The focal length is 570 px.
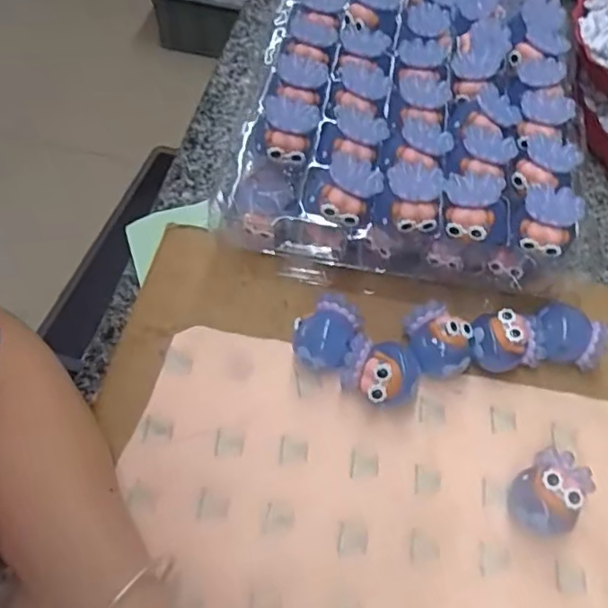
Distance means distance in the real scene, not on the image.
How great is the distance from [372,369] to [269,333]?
8.7 centimetres

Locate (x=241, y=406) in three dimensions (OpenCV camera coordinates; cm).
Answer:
(-4.1, 6.7, 38.4)

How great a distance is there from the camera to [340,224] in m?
0.377

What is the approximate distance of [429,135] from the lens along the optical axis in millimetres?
394

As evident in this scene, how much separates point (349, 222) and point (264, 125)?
0.308 ft

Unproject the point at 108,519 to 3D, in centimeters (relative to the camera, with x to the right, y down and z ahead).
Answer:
(-10.4, 11.5, 31.8)

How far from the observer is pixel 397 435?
38.2 cm

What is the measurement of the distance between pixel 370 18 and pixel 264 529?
0.380m

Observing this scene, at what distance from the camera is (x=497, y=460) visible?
374mm

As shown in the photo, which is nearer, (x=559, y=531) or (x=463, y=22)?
(x=559, y=531)

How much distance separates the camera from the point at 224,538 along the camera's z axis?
0.344 metres

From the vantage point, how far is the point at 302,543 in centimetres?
34.4

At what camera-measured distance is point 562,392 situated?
39.8 centimetres

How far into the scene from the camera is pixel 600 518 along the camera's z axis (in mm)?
353

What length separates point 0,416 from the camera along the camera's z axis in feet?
1.031

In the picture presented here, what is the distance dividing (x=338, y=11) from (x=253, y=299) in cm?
24.6

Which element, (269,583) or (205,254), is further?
(205,254)

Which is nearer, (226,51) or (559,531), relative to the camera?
(559,531)

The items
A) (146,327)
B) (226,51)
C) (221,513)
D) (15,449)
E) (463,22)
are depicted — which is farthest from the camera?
(226,51)

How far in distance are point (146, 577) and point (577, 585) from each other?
0.808 ft

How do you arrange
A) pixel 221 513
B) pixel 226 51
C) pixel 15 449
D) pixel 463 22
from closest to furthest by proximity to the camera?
pixel 15 449, pixel 221 513, pixel 463 22, pixel 226 51

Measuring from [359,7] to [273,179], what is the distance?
0.544 ft

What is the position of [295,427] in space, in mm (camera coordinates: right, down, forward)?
(-5, 81, 381)
